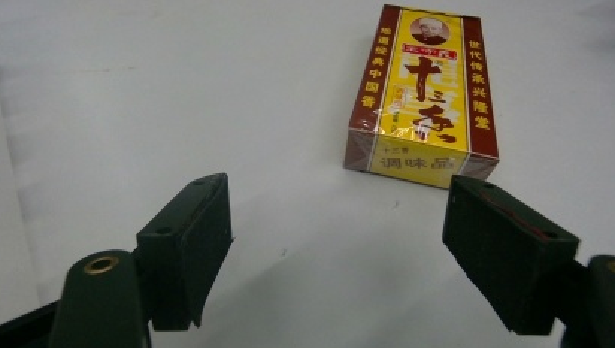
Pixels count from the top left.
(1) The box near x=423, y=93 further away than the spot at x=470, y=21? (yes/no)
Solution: No
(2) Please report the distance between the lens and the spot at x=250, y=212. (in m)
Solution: 0.133 m
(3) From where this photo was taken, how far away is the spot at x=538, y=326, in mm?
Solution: 68 mm
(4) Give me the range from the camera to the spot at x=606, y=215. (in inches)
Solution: 5.3 in
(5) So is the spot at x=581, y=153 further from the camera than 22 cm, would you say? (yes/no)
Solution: No
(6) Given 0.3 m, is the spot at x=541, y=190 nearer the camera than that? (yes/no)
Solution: Yes
